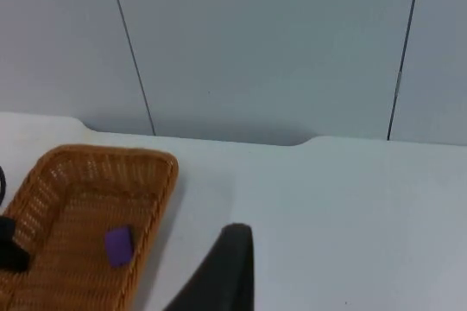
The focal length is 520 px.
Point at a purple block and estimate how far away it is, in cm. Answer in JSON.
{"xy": [117, 238], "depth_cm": 68.0}
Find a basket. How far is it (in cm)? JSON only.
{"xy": [81, 192], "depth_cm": 77.0}
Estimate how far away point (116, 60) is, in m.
0.804
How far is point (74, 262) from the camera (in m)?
0.695
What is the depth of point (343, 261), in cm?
69.4
